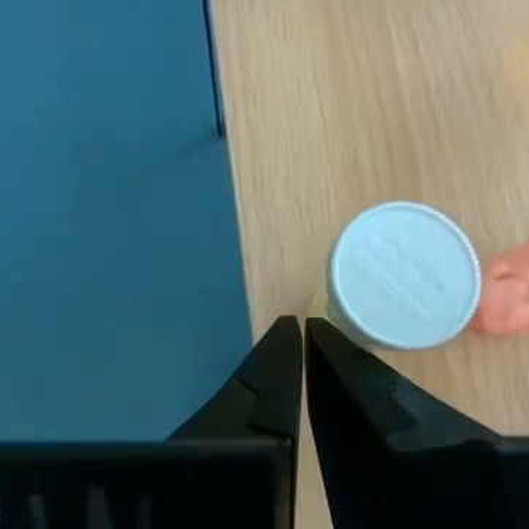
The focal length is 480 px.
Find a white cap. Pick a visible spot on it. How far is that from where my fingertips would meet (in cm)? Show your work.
Where the fingertips would meet: pixel (312, 345), depth ≈ 10.9 cm
White cap: pixel (404, 275), depth ≈ 8.5 cm
Ahead = object depth - fingertip depth = 8.5 - 10.9 = -2.4 cm
Right of the fingertips ≈ 1.4 cm
Down from the fingertips ≈ -1.6 cm
Total distance = √(ahead² + right² + down²) = √((-2.4)² + 1.4² + (-1.6)²) = 3.2 cm
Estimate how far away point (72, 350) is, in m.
0.28
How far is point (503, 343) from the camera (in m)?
0.14
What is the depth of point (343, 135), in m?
0.16
